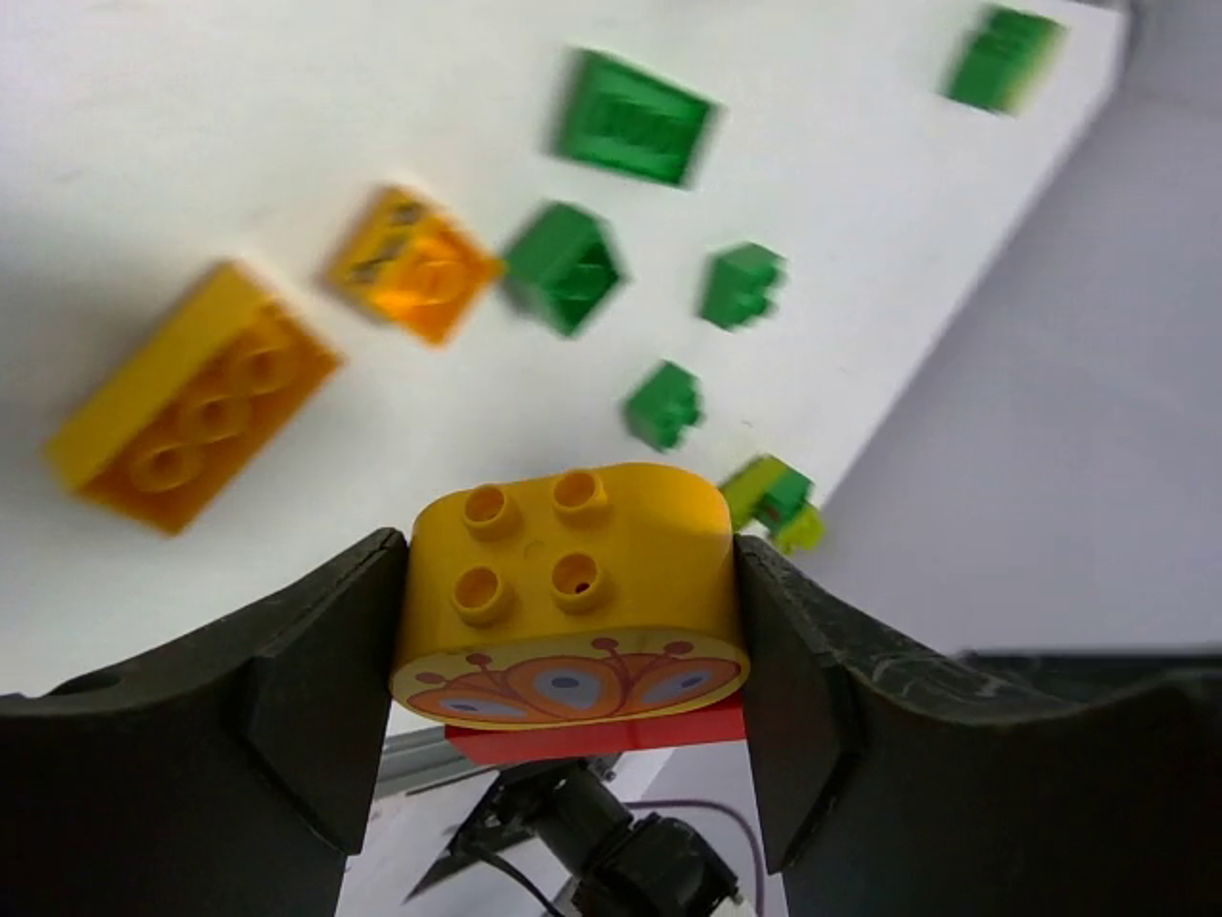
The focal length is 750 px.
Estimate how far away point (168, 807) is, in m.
0.065
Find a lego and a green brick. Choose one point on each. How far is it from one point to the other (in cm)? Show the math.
Lego: at (231, 367), depth: about 17.7 cm
Green brick: at (631, 123), depth: about 24.6 cm
Difference across the image: about 13.3 cm
Depth difference = 24.6 - 17.7 = 6.9 cm
Distance = sqrt(difference across the image^2 + depth difference^2) = sqrt(13.3^2 + 6.9^2) = 15.0 cm
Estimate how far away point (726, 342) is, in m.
0.401
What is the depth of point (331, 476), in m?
0.250
